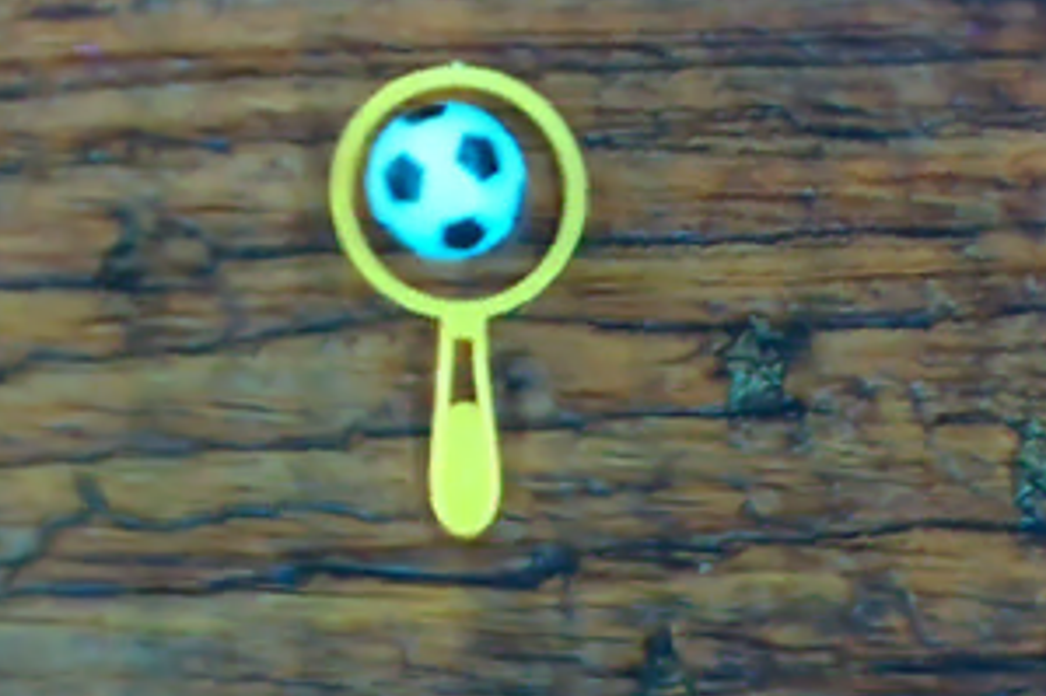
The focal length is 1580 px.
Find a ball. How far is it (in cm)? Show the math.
Location: (446, 169)
Opposite edges: (446, 103), (446, 260)
Size in the image = 260 - 103 = 157 px
Actual size ~ 3.5 cm
Distance = focal length * actual size / size in the image = 1580 * 3.5 / 157 = 35.2 cm
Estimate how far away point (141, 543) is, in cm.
38.2
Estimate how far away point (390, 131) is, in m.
0.356
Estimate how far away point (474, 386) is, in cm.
38.4
